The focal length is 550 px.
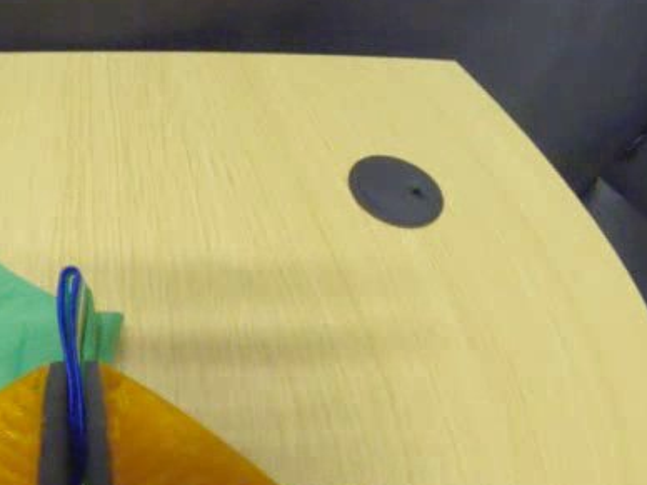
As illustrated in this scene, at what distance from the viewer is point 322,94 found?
334 mm

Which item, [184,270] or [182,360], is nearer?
[182,360]

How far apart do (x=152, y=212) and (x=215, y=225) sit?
2.9 centimetres

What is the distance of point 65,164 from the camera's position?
22.8 cm

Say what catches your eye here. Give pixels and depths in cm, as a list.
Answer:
- table [267,192]: 25.9 cm

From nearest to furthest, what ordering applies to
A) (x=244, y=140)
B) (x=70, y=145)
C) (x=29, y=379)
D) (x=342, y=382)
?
(x=29, y=379) → (x=342, y=382) → (x=70, y=145) → (x=244, y=140)

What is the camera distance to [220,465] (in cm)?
10.4

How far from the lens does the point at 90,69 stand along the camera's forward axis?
0.283 metres

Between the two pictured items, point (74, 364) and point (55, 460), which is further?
point (74, 364)

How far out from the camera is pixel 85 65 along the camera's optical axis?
0.283m

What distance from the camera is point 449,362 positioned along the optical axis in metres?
0.228

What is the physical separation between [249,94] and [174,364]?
197 millimetres

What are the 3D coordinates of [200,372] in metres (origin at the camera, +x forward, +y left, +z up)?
(0.187, 0.040, -0.054)

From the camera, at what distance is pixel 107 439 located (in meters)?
0.106

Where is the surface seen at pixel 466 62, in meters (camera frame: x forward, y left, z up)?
(0.436, -0.137, 0.161)

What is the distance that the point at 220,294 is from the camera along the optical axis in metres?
0.212

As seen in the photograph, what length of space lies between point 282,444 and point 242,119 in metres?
0.199

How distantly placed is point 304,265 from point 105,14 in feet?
0.719
